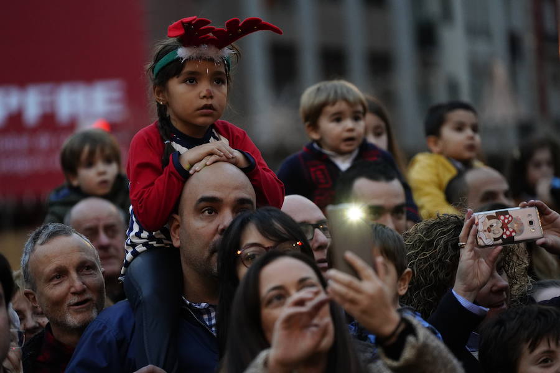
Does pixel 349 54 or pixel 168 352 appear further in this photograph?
pixel 349 54

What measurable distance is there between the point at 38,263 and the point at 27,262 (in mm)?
258

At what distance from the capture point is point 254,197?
856 centimetres

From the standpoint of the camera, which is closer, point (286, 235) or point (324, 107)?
point (286, 235)

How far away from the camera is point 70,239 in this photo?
9.78 meters

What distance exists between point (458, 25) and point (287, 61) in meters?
10.5

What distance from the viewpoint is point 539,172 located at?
15805mm

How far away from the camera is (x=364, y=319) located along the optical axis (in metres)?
6.32

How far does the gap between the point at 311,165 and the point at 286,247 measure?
4816mm

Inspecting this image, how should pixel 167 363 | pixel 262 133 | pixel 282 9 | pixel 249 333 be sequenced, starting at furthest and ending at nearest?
pixel 282 9, pixel 262 133, pixel 167 363, pixel 249 333

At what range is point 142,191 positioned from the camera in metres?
8.62

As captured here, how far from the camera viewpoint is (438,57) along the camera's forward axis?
51.1 m

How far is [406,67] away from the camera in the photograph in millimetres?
53781

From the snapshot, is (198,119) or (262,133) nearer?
(198,119)

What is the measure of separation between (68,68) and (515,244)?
2472 cm

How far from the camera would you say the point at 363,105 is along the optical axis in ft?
42.9

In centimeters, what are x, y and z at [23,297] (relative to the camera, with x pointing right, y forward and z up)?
(-144, 1088, -62)

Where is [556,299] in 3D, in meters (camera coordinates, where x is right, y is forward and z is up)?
(1.30, 9.14, -0.53)

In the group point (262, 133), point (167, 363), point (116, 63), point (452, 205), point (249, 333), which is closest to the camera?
point (249, 333)

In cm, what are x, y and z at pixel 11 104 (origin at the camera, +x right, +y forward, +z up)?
(-469, 3397, 143)

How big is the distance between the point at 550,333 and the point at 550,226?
1.33 metres

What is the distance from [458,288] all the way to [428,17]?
44887 millimetres

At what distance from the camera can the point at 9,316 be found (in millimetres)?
7934
